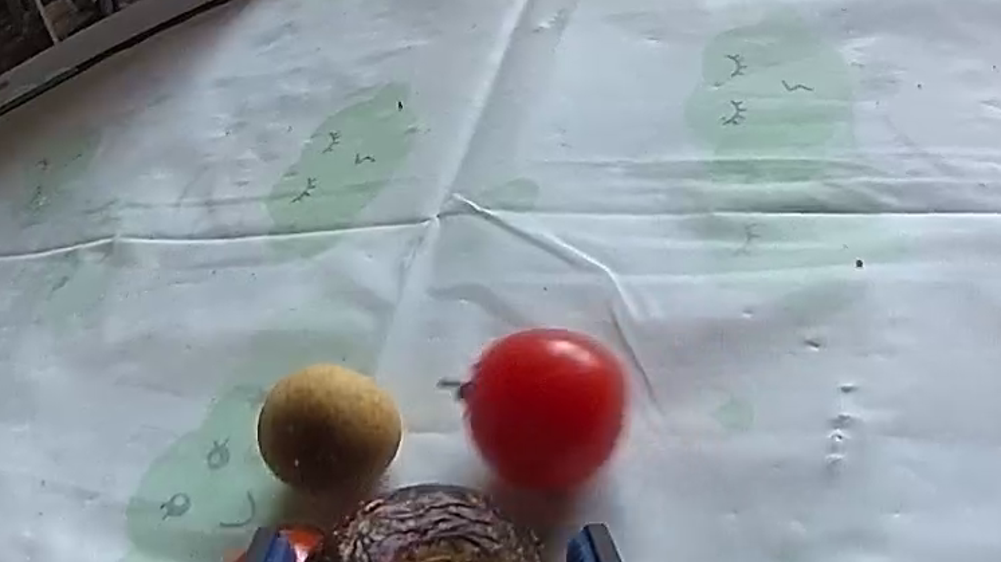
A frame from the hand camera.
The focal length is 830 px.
The gripper is over the small yellowish-brown fruit located at column 330, row 425 and must go to the red tomato located at column 546, row 395. Which way across the image should it move, left or right? right
If a card slides sideways across the lens and the red tomato located at column 546, row 395 is still visible after the small yellowish-brown fruit located at column 330, row 425 is hidden, which side did the card come from, left or right? left
